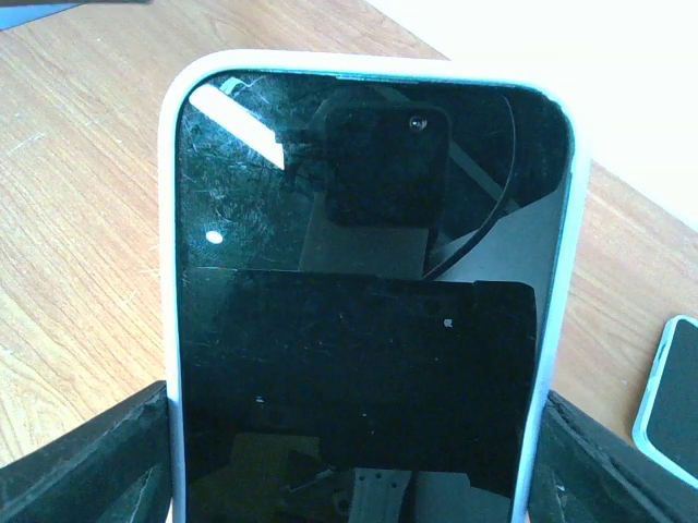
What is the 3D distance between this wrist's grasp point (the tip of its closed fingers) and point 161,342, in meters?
0.278

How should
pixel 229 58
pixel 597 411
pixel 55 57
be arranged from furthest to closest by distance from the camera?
1. pixel 55 57
2. pixel 597 411
3. pixel 229 58

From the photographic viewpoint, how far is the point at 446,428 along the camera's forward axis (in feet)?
0.275

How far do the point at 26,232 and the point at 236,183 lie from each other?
38.0 cm

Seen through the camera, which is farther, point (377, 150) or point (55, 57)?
point (55, 57)

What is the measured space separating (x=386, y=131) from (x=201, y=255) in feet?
0.132

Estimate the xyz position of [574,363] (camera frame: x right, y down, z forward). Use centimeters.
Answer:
(19.7, 9.1, 37.0)

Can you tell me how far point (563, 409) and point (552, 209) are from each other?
0.041 meters

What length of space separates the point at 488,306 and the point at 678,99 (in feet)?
1.580

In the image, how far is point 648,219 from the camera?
18.40 inches

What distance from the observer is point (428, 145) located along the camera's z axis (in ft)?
0.239

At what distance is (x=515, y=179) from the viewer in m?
0.074

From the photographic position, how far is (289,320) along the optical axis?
0.081 metres

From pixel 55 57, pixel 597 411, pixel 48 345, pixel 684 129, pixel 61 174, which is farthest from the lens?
pixel 55 57

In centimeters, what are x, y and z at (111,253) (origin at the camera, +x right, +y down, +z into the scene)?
(-20.1, -0.5, 36.0)

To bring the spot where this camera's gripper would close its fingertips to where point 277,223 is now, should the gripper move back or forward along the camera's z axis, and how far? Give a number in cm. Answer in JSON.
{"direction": "back", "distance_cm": 1.8}

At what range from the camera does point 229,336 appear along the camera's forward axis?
0.268 feet

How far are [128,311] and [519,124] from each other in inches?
13.48

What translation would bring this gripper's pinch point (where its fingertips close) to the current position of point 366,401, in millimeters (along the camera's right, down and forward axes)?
(2, -5, -12)

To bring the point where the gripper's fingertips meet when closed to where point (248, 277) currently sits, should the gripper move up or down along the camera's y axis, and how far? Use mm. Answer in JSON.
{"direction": "up", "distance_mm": 29}

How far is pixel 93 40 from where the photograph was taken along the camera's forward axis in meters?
0.484

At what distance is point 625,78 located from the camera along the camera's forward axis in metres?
0.437

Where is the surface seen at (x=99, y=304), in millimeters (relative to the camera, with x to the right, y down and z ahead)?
(-198, 36, 337)

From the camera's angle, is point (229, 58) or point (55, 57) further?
point (55, 57)

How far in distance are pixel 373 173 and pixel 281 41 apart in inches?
20.82

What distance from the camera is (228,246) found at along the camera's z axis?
0.078 meters

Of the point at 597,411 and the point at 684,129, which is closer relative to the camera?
the point at 597,411
